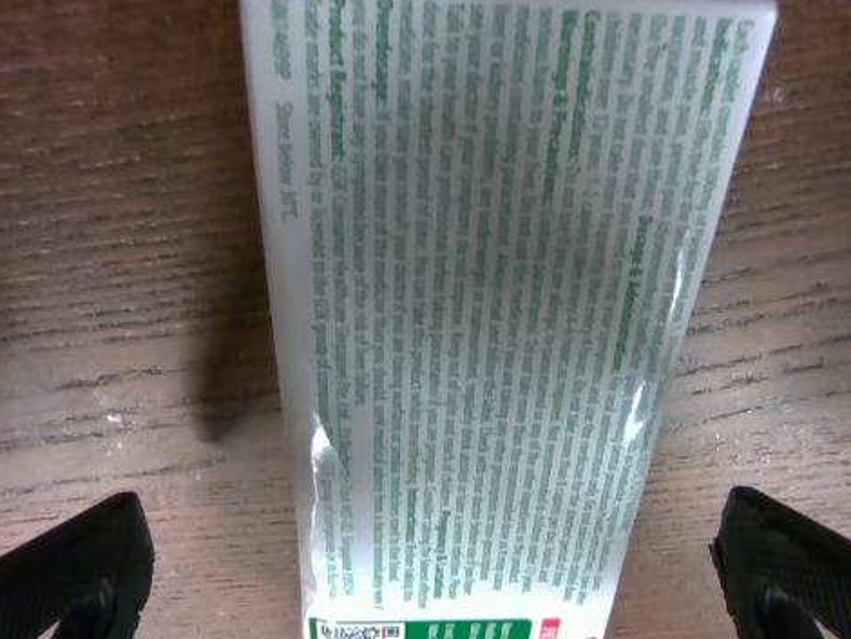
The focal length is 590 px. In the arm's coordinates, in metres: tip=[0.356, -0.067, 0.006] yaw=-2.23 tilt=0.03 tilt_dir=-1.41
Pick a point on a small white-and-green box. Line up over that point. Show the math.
Small white-and-green box: pixel (493, 295)
Spot straight below the gripper: (434, 523)
Offset right in the image ≈ 0.007 m
Offset up in the image ≈ 0.045 m
Image right, in the arm's axes = (cos(yaw), sin(yaw)) = (cos(-2.23), sin(-2.23)) = (-0.612, -0.790)
Image up, in the arm's axes = (-sin(yaw), cos(yaw)) = (0.790, -0.612)
Move = offset right × image right + offset up × image up = 0.007 × (-0.612, -0.790) + 0.045 × (0.790, -0.612) = (0.031, -0.033) m
Goal = tip + move = (0.356, -0.067) + (0.031, -0.033) = (0.387, -0.100) m
Distance to move = √(0.031² + (-0.033)²) = 0.045 m
Lined up to begin with (within 0.02 m)? 0.045 ≥ 0.02, so no
